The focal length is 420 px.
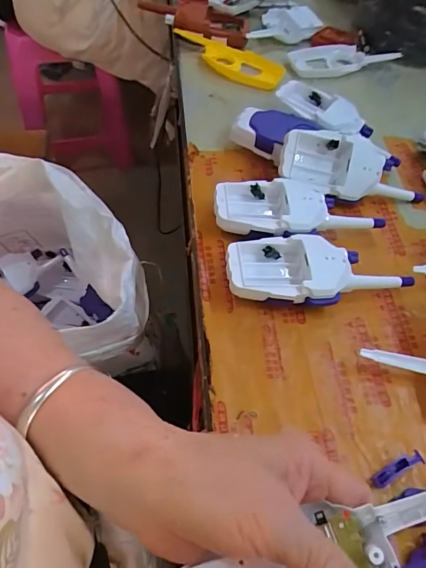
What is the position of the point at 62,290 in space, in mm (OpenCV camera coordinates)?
(-229, 9, 638)

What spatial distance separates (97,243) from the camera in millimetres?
483

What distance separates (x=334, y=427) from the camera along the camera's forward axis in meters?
0.319

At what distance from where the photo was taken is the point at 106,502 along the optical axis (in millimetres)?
206

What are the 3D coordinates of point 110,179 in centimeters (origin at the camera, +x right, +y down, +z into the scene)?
(-36.8, -37.4, 150.8)

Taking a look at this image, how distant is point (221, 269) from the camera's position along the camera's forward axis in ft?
1.299

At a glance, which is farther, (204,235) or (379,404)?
(204,235)

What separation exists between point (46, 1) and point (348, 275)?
3.195ft

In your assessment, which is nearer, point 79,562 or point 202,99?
point 79,562

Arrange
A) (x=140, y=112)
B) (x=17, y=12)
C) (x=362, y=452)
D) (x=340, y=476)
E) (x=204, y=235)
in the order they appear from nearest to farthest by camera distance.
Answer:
(x=340, y=476)
(x=362, y=452)
(x=204, y=235)
(x=17, y=12)
(x=140, y=112)

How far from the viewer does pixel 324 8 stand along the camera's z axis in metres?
0.774

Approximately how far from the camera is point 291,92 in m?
0.528

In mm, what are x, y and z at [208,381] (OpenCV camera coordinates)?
(-3, 74, 318)

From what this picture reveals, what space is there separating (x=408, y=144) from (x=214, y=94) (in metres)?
0.255

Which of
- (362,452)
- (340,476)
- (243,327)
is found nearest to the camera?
(340,476)

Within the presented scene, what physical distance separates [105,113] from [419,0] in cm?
97.7

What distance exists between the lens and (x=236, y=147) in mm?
481

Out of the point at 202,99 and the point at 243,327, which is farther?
the point at 202,99

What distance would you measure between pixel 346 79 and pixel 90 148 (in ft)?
3.307

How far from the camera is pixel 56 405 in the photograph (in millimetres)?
227

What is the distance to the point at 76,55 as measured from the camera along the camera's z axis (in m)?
1.076

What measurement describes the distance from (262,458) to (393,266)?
0.293 meters

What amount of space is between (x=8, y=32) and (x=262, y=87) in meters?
0.890
